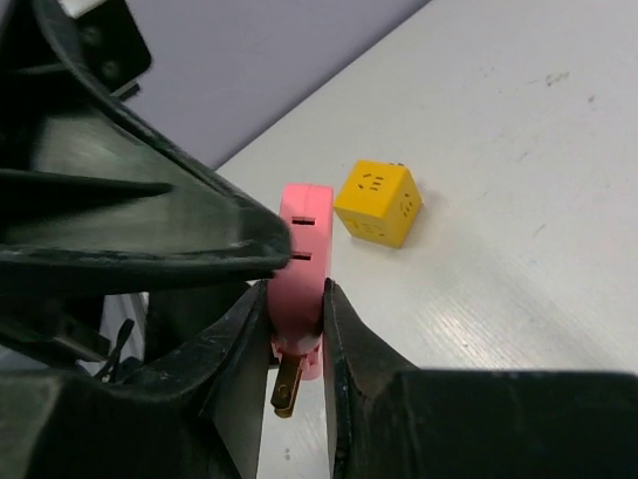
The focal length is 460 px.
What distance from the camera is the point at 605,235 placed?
15.11 inches

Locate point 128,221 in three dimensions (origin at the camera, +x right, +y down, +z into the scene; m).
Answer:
(-0.047, -0.004, 0.113)

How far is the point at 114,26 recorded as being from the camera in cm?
20.4

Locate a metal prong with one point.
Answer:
(286,389)

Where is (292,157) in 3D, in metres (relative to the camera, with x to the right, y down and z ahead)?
(-0.035, -0.107, 0.601)

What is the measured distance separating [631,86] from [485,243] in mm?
214

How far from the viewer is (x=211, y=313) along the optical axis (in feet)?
0.67

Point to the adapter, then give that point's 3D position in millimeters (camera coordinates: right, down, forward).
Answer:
(303, 251), at (-5, 3, 137)

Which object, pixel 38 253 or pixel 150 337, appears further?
pixel 150 337

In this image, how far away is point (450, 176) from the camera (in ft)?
1.58

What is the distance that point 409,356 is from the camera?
0.40 meters

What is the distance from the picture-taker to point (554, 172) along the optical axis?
0.43 m

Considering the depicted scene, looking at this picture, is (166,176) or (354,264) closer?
(166,176)

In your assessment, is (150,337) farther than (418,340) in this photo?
No

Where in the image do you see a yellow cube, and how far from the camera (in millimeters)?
(377,202), 426 millimeters

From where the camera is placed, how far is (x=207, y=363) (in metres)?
0.08

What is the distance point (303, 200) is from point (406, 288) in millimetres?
307

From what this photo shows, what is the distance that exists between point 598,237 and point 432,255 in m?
0.14

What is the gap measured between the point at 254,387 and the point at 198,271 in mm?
44

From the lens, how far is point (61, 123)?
0.13m
